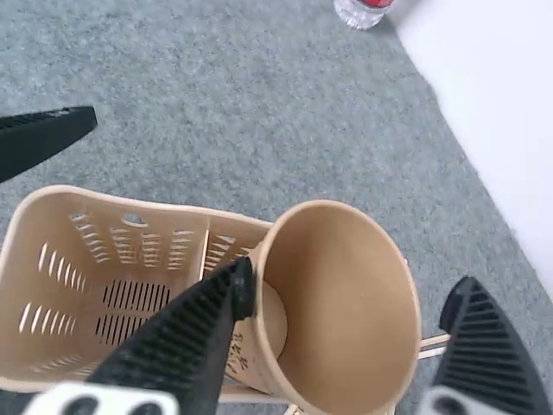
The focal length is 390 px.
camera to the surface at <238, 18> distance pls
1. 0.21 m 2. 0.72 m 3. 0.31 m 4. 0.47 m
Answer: 4
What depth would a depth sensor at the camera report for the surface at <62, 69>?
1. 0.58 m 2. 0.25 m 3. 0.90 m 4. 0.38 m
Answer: 4
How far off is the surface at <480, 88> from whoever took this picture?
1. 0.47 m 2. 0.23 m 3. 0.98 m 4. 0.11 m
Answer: 1
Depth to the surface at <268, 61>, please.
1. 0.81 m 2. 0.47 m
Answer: 2
